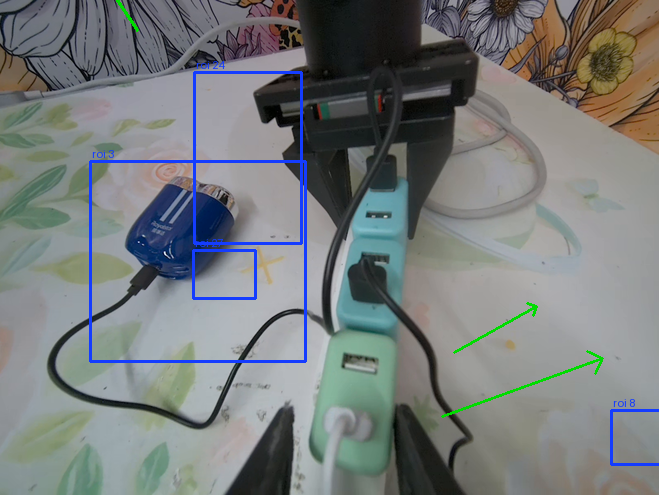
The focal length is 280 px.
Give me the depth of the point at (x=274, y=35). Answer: 0.46 meters
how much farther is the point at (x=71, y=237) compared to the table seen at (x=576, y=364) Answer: 0.06 meters
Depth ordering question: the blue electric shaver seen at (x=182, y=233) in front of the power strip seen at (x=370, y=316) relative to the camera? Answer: nope
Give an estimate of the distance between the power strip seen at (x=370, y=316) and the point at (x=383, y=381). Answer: 0.02 meters
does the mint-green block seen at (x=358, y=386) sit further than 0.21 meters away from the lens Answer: nope
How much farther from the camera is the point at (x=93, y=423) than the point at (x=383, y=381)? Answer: 0.06 meters
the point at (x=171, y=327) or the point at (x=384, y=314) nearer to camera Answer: the point at (x=384, y=314)
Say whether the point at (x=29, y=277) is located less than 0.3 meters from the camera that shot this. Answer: yep
